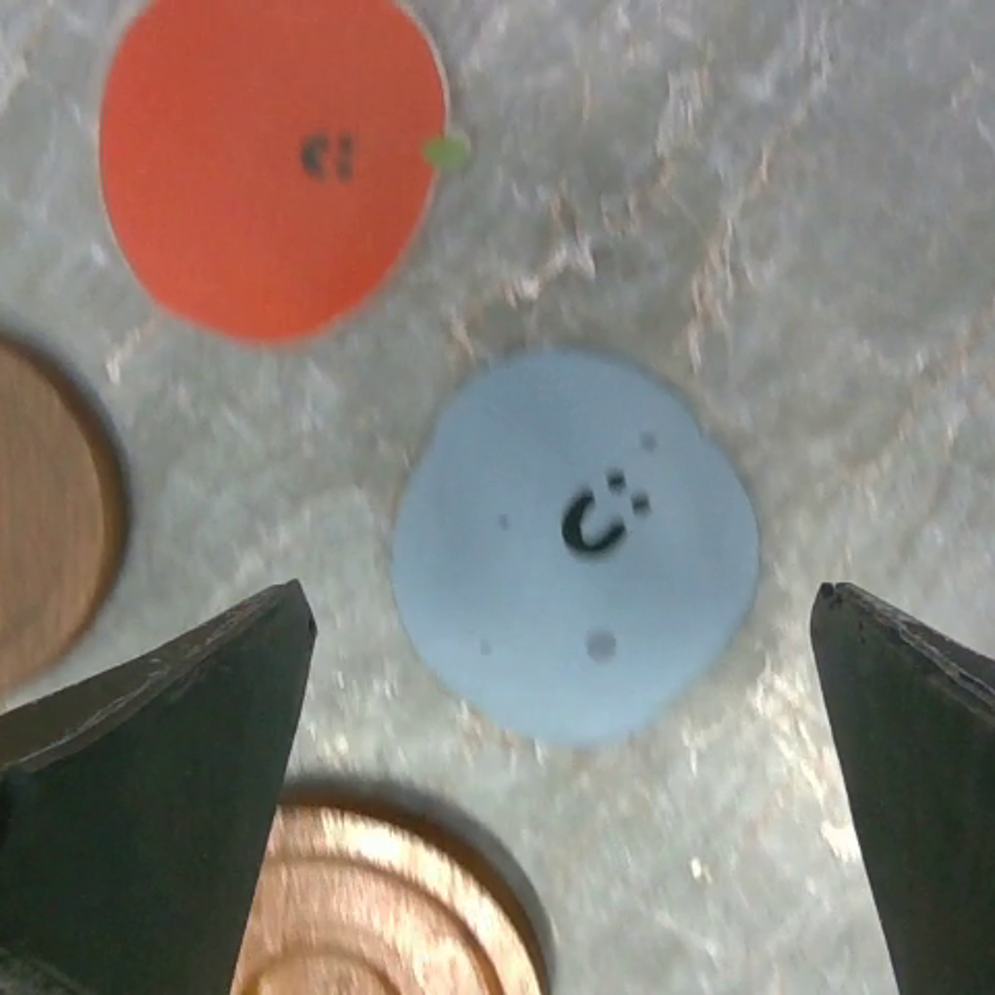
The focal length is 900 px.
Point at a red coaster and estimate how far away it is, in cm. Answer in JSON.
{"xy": [270, 156], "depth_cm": 19.9}
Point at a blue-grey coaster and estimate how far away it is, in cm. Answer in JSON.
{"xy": [577, 539], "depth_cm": 20.5}
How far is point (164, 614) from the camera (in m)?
0.210
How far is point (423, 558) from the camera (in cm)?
20.7
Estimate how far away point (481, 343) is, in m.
0.203
